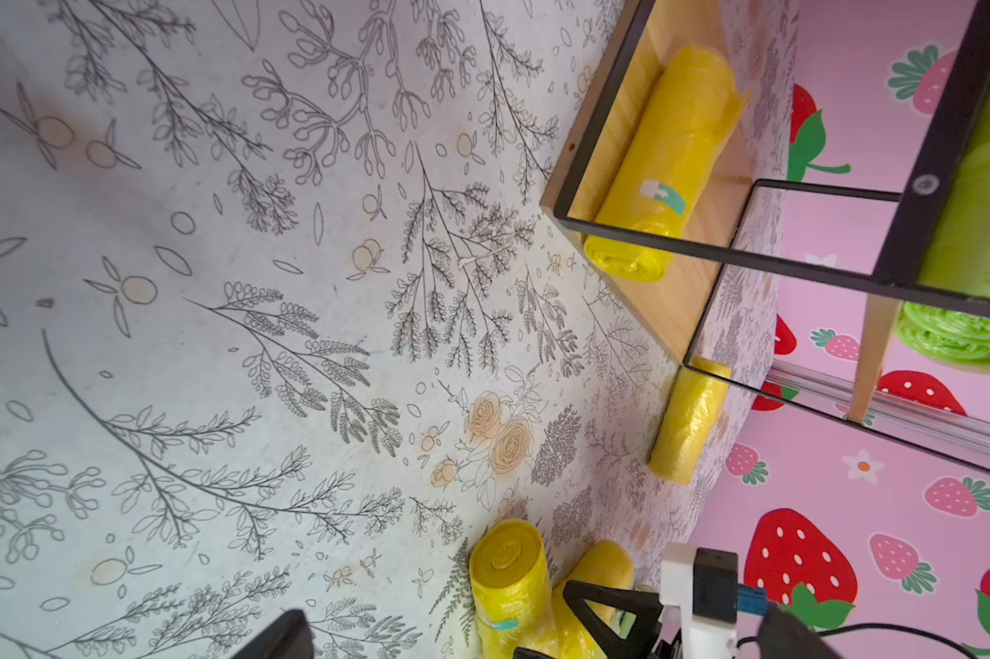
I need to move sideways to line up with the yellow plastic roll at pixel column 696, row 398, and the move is 15.8 centimetres to the right.
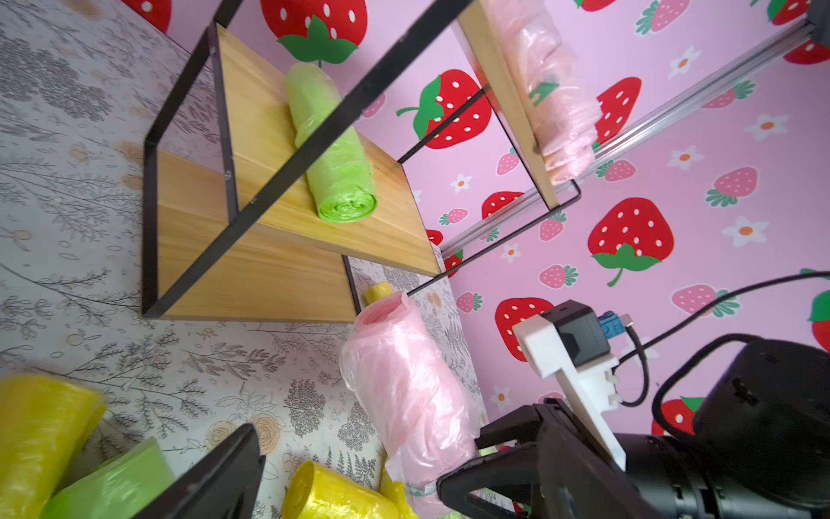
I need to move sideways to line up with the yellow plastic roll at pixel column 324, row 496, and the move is 7.8 centimetres to the left.
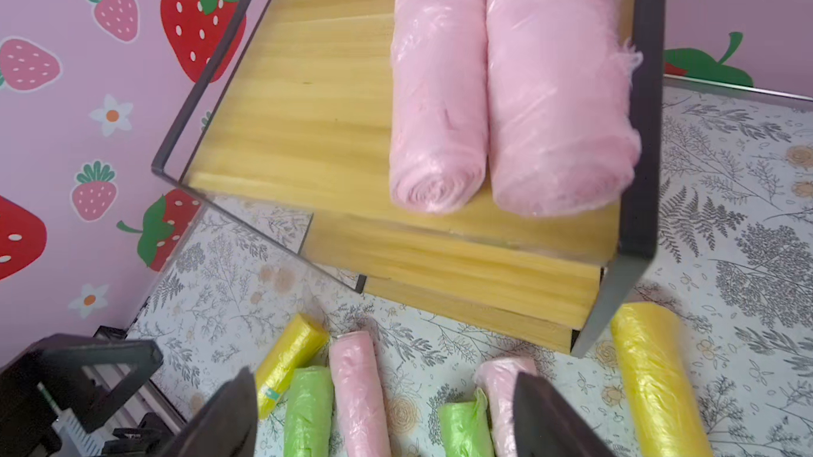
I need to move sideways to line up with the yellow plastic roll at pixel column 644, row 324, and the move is 27.0 centimetres to the right.
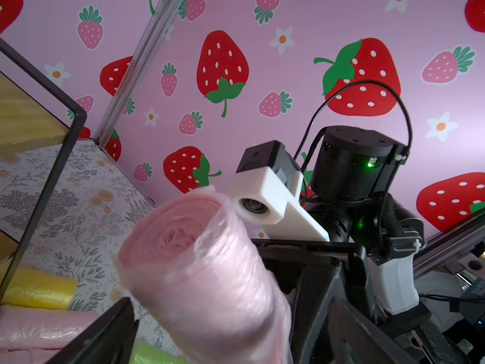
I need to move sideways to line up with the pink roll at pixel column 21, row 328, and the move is 34.4 centimetres to the left.
